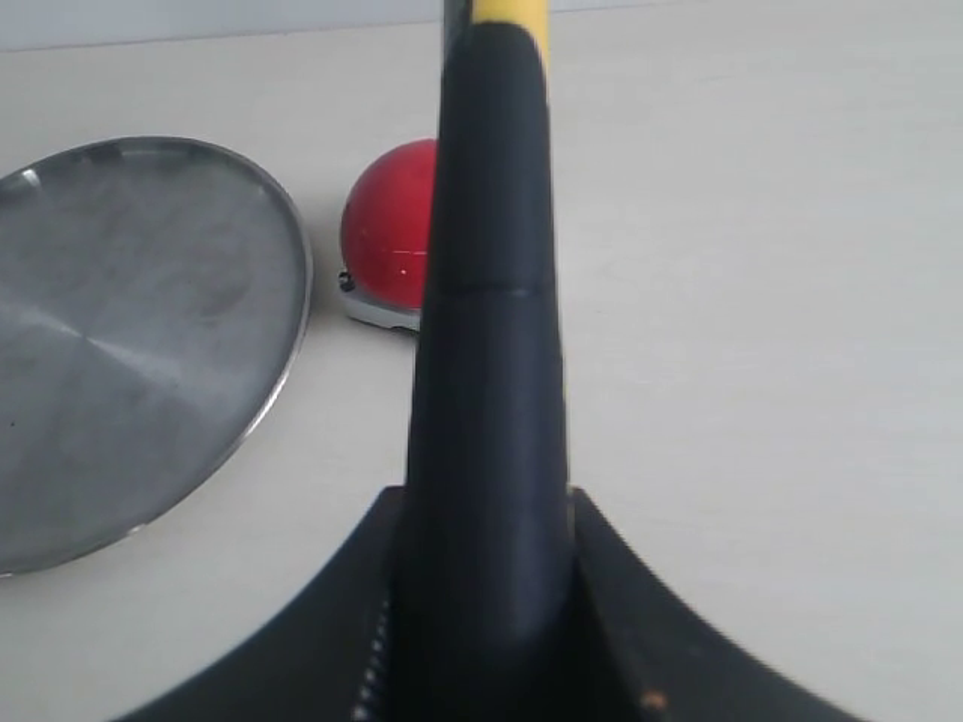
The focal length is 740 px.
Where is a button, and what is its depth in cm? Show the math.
Location: (384, 226)
Endpoints: (376, 326), (391, 151)
Apparent size = sqrt((391 - 376)^2 + (326 - 151)^2) = 176 px
Real size ≈ 8.6 cm
Distance = focal length * real size / apparent size = 740 * 8.6 / 176 = 36.2 cm
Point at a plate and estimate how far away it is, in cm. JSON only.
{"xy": [137, 300], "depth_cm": 41.1}
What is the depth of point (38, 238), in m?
0.443
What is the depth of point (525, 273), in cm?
9.7
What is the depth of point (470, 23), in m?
0.122
